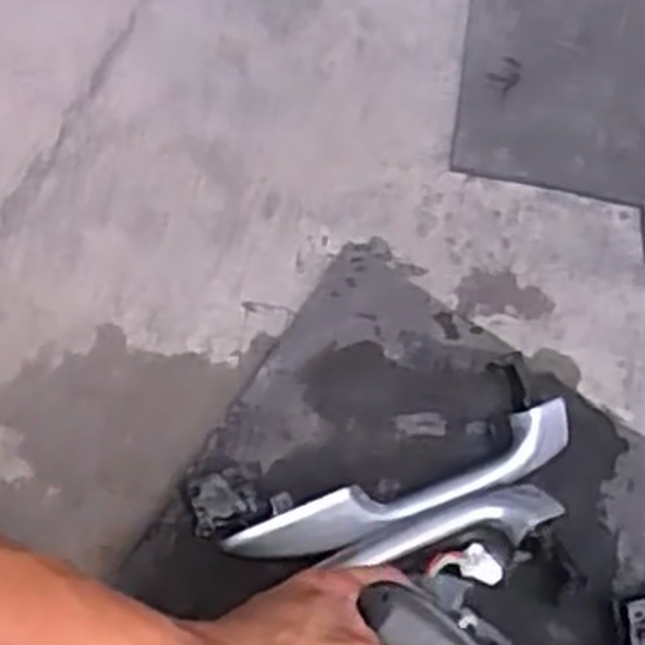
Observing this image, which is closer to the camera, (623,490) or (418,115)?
(623,490)

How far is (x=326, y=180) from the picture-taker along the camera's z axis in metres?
0.79

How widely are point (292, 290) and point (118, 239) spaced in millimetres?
129

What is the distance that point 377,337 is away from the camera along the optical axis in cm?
69.5

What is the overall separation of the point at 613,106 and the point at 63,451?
511mm

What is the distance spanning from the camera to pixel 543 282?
0.75 metres

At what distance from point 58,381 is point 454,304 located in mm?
263

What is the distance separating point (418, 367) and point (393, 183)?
0.562 ft

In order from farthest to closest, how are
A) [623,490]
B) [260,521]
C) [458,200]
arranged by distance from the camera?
1. [458,200]
2. [623,490]
3. [260,521]

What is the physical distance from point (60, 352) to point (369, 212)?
0.25 m

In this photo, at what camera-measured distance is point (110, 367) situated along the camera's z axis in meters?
0.68

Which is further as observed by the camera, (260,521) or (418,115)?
(418,115)

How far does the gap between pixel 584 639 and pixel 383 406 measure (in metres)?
0.17

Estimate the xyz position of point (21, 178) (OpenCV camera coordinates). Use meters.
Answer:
(-0.219, -0.105, 0.775)

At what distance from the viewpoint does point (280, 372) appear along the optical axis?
663mm

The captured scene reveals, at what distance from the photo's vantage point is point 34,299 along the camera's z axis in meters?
0.71

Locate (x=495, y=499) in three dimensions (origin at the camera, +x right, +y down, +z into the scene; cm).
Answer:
(9.3, 9.4, 58.2)

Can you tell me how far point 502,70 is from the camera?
881mm

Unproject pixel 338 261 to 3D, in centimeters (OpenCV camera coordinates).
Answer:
(1.1, -4.2, 73.8)

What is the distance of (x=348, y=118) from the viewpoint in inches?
32.51

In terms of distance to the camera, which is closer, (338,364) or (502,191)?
(338,364)

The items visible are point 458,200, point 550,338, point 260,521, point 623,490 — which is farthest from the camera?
point 458,200

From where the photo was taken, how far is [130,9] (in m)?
0.92
